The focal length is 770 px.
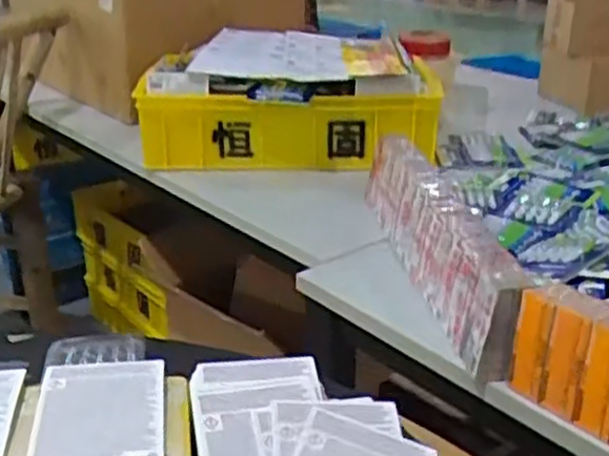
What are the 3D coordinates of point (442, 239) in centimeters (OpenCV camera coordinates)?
(16.4, 1.3, 92.2)

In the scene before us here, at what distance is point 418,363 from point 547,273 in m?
0.199

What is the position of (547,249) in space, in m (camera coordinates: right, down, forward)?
(0.320, 0.028, 1.024)

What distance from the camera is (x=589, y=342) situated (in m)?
0.719

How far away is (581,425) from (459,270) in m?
0.214

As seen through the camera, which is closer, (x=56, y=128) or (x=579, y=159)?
(x=579, y=159)

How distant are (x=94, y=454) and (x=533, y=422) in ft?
1.416

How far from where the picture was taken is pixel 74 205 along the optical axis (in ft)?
7.241

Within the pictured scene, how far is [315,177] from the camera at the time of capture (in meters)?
1.359

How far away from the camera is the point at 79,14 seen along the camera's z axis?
5.765ft

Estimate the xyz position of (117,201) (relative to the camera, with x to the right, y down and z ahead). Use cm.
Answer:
(-52.6, -7.5, 214.0)

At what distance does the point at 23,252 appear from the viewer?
2.087 meters

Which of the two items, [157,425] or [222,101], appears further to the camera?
[222,101]

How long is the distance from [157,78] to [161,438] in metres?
0.855

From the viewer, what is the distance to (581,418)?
74.6cm

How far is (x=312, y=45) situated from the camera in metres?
1.445

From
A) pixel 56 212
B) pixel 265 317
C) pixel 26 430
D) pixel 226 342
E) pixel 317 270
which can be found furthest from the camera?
pixel 56 212

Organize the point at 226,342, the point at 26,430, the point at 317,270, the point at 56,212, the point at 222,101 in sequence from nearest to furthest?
the point at 26,430, the point at 317,270, the point at 222,101, the point at 226,342, the point at 56,212

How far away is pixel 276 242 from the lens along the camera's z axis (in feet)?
3.793

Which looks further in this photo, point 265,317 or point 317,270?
point 265,317

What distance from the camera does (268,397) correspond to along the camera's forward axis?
702mm

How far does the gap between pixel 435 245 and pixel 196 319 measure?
2.446 ft

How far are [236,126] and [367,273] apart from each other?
17.92 inches
